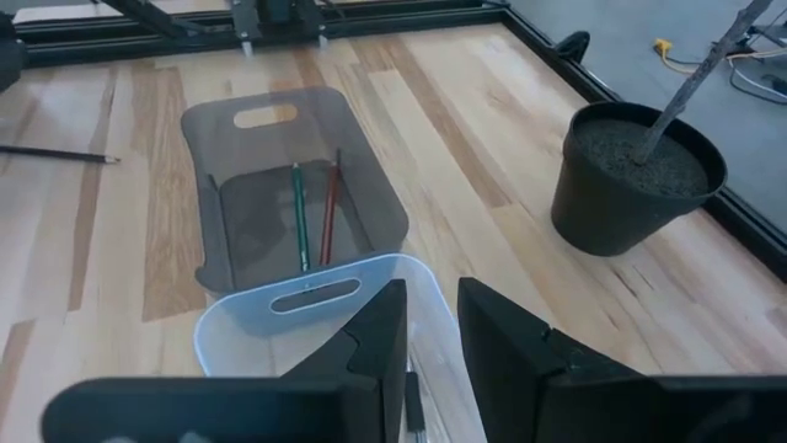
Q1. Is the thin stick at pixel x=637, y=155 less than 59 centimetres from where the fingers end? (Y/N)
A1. Y

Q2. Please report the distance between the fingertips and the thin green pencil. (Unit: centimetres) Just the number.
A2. 32.8

